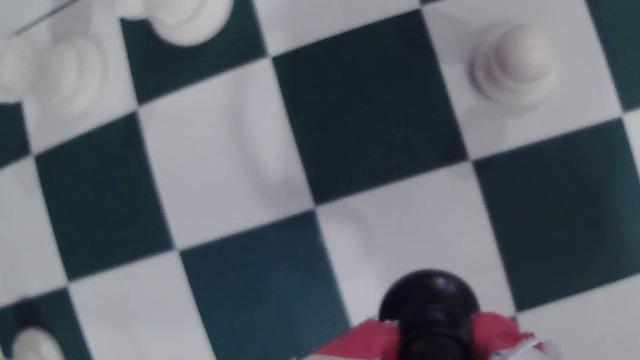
1. At what distance from the camera does the spot at (81, 97) appear? In centimeters, please. Roughly is fine. Spell it out.
Sixteen centimetres
2. What is the Euclidean distance between the spot at (81, 97) and the spot at (63, 343)? In centimeters, please. Roughly is fine. Spell it out.
Seven centimetres
3. Would you say the spot at (500, 134) or the spot at (44, 7) is farther from the camera?
The spot at (44, 7)
4. Please report the distance between the lens and the spot at (126, 141). In centimeters, please. Roughly is fine. Spell it out.
Seventeen centimetres
5. What's the camera depth reading for the spot at (63, 343)? In centimeters, please. Roughly is fine. Spell it out.
Eighteen centimetres
6. Find the depth of the spot at (232, 263). In centimeters, please. Roughly is fine. Spell it out.
Sixteen centimetres
7. Estimate depth: the spot at (438, 187). In centimeters, please. Roughly is fine. Spell it out.
Fifteen centimetres
